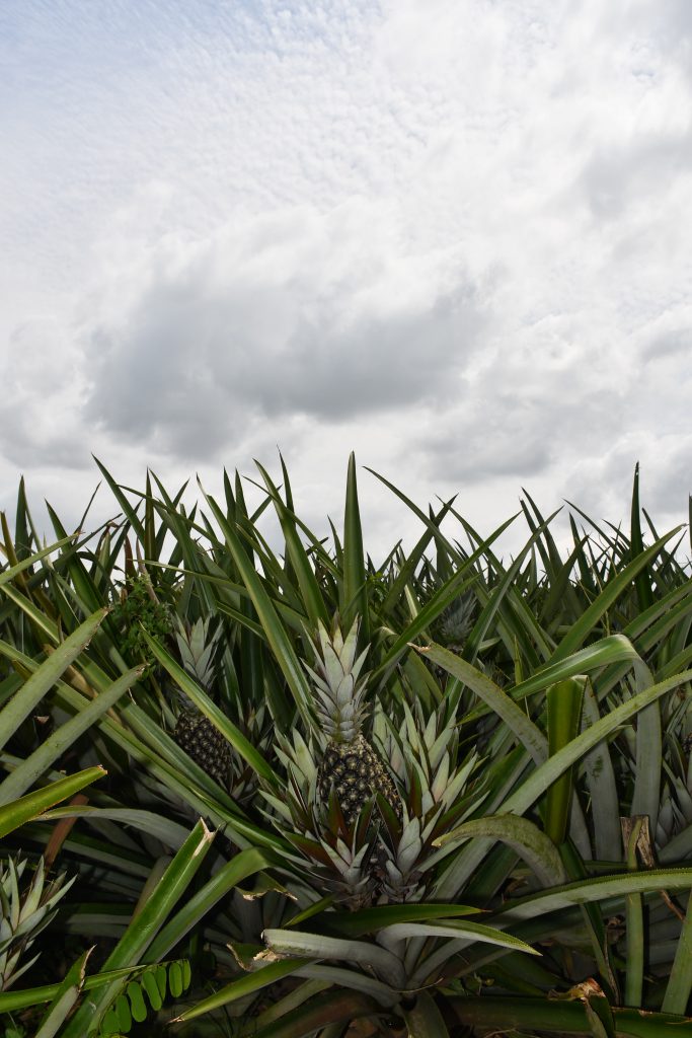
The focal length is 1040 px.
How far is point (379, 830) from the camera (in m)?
0.627
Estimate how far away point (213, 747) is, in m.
0.752
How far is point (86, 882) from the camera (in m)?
0.780
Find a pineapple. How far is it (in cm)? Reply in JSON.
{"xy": [346, 727], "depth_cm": 62.8}
